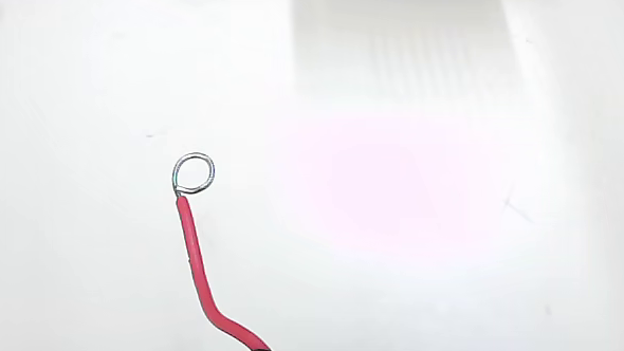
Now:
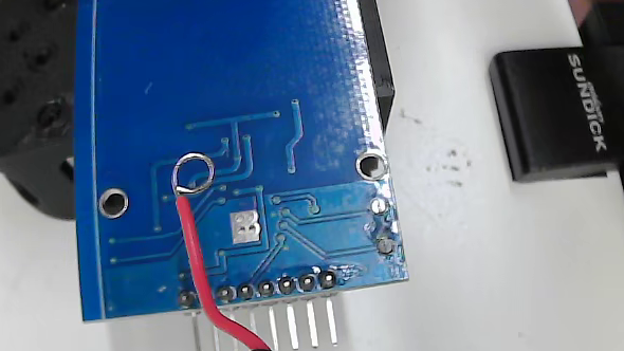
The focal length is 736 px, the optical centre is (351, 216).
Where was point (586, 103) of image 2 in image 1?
out of view
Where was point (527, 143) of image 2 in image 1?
out of view
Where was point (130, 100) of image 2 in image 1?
out of view
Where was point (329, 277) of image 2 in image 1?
out of view
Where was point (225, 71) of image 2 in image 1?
out of view
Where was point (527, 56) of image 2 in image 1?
out of view
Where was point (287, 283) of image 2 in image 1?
out of view
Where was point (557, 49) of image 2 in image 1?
out of view
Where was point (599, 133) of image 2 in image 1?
out of view
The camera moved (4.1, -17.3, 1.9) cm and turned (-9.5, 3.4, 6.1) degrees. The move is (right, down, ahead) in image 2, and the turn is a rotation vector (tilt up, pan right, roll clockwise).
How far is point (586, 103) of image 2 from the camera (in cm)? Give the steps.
In image 1: out of view, so can't triangulate
Depth ≈ 27.6 cm
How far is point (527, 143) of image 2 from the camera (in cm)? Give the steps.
In image 1: out of view, so can't triangulate
Depth ≈ 26.9 cm
